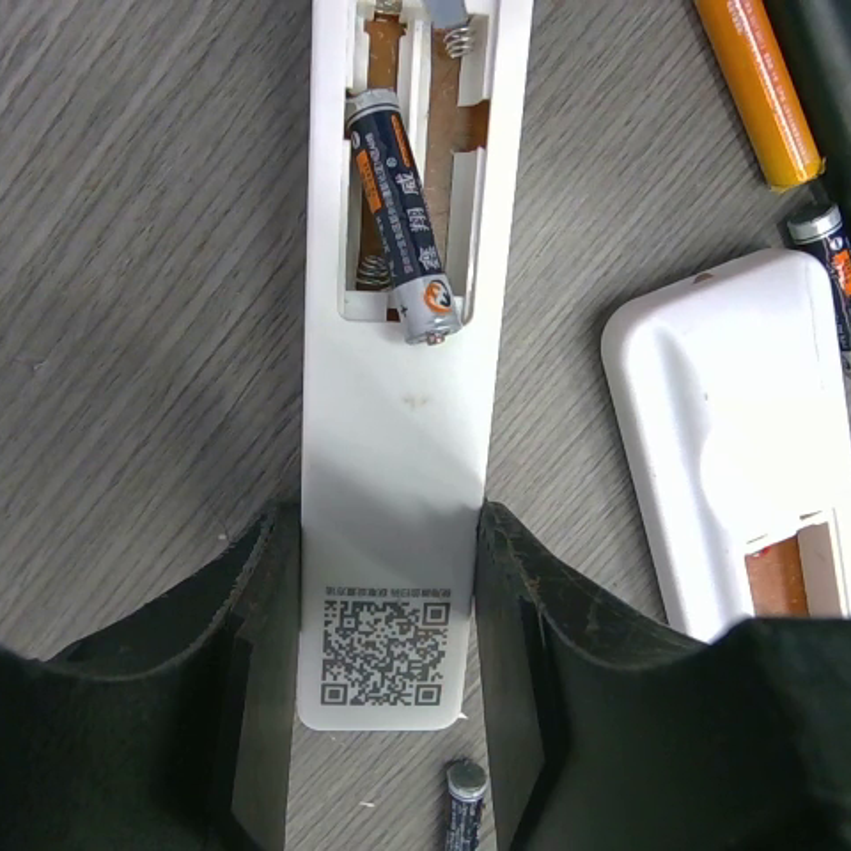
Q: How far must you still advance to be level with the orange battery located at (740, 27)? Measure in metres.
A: Roughly 0.062 m ahead of the tips.
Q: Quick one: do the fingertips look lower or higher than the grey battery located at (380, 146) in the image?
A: In the image, the fingertips appear lower than the grey battery located at (380, 146).
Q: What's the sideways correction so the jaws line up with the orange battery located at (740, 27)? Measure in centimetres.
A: Roughly 6.8 cm to the right.
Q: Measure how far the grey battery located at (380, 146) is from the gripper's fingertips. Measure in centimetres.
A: Distance is 7.4 cm.
